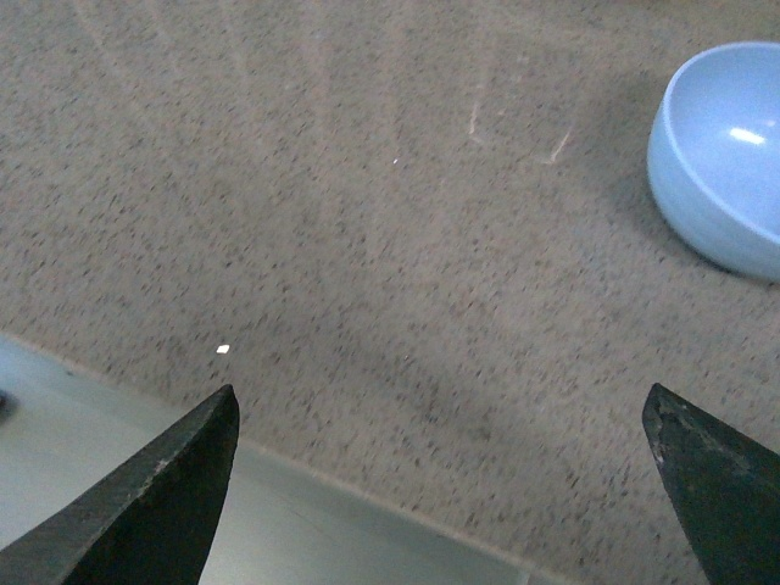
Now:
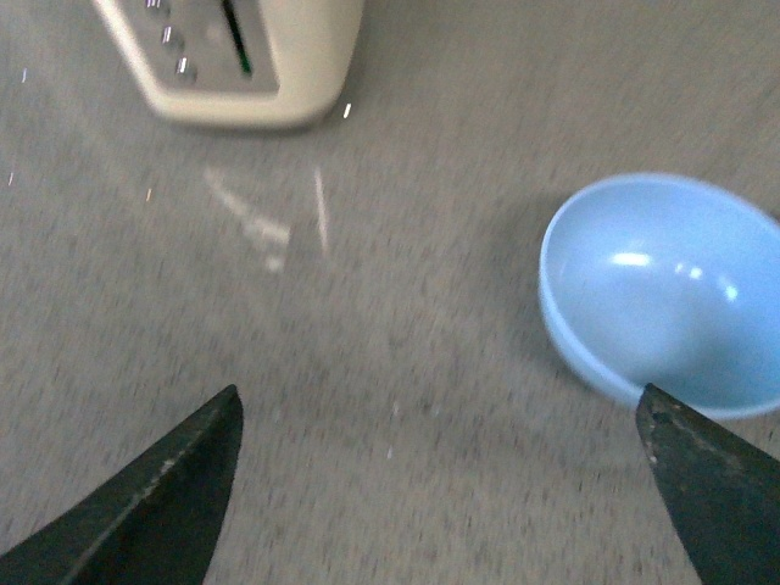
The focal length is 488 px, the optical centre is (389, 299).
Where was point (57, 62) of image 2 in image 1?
out of view
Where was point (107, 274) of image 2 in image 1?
[445, 62]
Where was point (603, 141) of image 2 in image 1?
out of view
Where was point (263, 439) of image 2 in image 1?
[602, 231]
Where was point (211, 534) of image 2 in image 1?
on the gripper
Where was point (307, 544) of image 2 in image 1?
[646, 325]
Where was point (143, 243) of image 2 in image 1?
[476, 45]
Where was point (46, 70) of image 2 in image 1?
out of view
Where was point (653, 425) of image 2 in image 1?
on the gripper
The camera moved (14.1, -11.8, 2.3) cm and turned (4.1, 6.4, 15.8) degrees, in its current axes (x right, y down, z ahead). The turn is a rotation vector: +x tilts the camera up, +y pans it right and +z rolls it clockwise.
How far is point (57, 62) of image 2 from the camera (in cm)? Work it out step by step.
In image 1: out of view, so can't triangulate
Estimated depth ≈ 43.6 cm
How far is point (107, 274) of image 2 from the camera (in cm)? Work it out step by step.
In image 1: (445, 62)
Lens distortion: small
With the camera's turn undone = (445, 62) rotated by (-4.1, -6.4, -15.8) degrees = (330, 105)
Parallax in x = 330 - 107 = 223 px
Pixels from centre = 330 - 389 = -59 px
Depth = (focal length · move right - pixels from centre · move ahead) / parallax = (488 · 14.1 - (-59) · 2.3) / 223 = (6880.8 - (-135.7)) / 223 = 7016.5 / 223 = 31.5 cm
